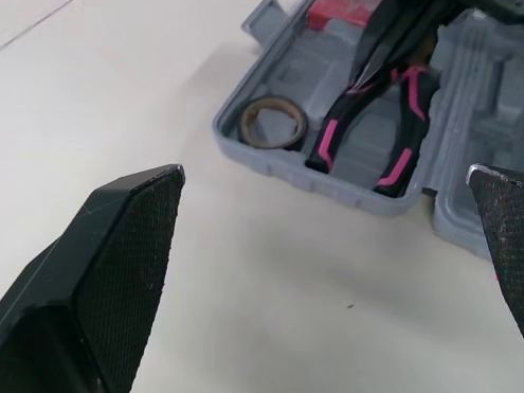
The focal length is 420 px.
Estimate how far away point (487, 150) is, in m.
0.24
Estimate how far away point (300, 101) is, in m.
0.26
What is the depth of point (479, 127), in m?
0.25
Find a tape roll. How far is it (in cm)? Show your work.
Location: (279, 104)
Edge pixels: (239, 121), (307, 123)
Size in pixels = √((307 - 239)² + (123 - 121)²) = 68 px
Actual size ≈ 4.0 cm
Depth = focal length × actual size / size in pixels = 420 × 4.0 / 68 = 24.7 cm
